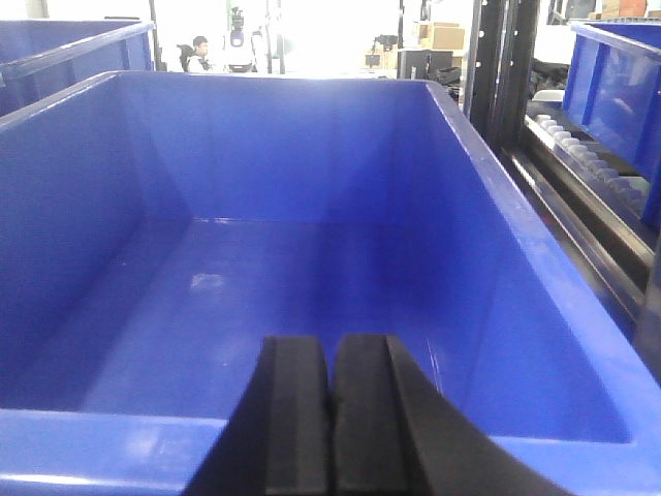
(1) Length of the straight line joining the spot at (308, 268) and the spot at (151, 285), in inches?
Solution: Roughly 5.8 inches.
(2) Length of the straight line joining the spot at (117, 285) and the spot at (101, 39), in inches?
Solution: Roughly 18.2 inches.
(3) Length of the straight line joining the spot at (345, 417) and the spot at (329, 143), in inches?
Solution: Roughly 19.6 inches.
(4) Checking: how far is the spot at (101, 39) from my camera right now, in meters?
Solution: Roughly 0.759 meters.
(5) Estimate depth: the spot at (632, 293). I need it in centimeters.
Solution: Roughly 51.3 centimeters.
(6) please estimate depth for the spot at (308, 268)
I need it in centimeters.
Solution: Roughly 50.7 centimeters.
